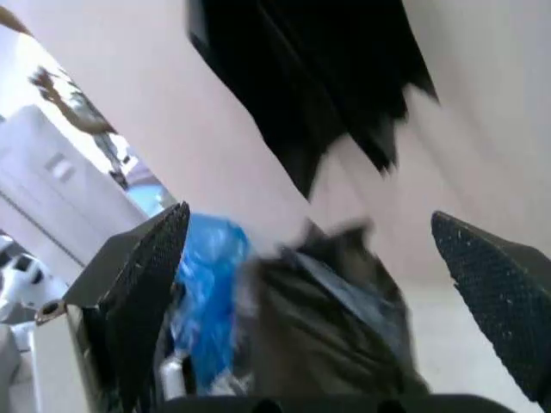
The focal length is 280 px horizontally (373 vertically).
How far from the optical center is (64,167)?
1155 mm

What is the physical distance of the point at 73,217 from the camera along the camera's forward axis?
3.819ft

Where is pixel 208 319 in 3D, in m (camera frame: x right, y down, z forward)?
(-0.168, 0.224, 0.748)

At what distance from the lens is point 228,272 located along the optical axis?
0.759 meters

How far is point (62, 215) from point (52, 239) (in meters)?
0.080

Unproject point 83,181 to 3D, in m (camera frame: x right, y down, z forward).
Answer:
(-0.809, -0.084, 1.199)

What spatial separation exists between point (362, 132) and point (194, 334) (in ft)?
1.956

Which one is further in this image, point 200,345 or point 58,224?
point 58,224

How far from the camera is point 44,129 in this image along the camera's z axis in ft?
3.685

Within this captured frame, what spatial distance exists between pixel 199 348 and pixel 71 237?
79.0 cm

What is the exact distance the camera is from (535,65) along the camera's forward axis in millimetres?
318

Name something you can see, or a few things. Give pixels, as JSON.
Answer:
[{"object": "garbage bag", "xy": [331, 330]}]

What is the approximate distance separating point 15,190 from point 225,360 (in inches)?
38.11

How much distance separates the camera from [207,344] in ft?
2.426

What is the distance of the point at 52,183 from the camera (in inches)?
44.19

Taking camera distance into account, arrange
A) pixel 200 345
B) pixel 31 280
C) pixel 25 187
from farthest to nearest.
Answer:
pixel 31 280 > pixel 25 187 > pixel 200 345

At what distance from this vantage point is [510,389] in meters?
0.471

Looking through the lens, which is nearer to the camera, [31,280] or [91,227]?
[91,227]
